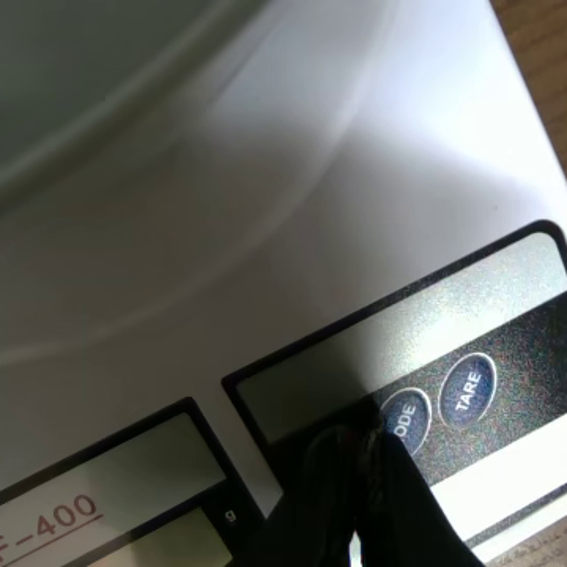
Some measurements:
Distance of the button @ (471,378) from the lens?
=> 98 mm
